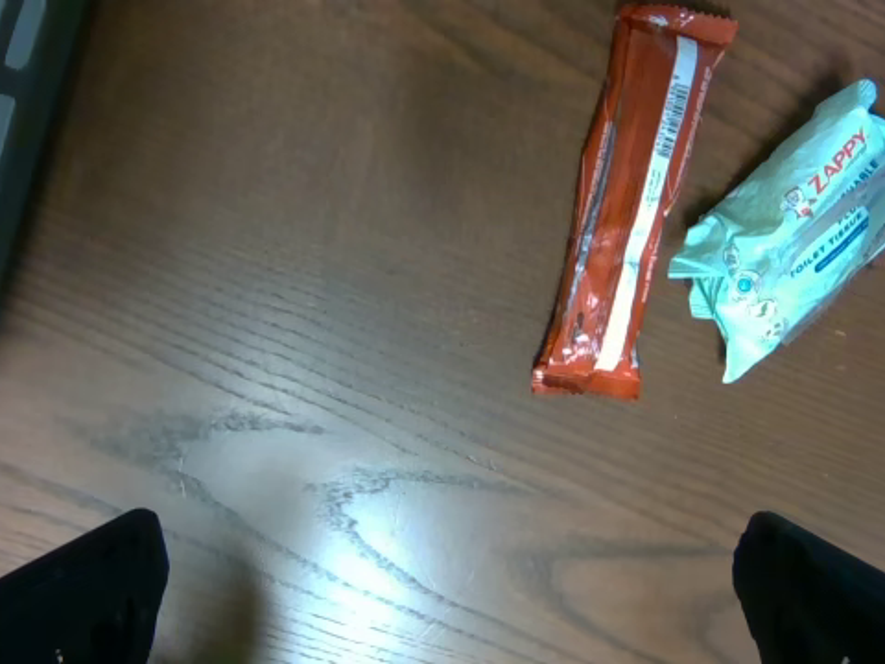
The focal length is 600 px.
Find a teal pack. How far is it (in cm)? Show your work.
Pixel: (836, 194)
Edges: (747, 179), (846, 282)
Size in pixels = √((846 - 747)² + (282 - 179)²) = 143 px
Physical size ≈ 6.1 cm
Distance = focal length · physical size / size in pixels = 600 · 6.1 / 143 = 25.6 cm
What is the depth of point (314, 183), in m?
0.270
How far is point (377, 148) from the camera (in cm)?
26.9
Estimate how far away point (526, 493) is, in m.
0.305
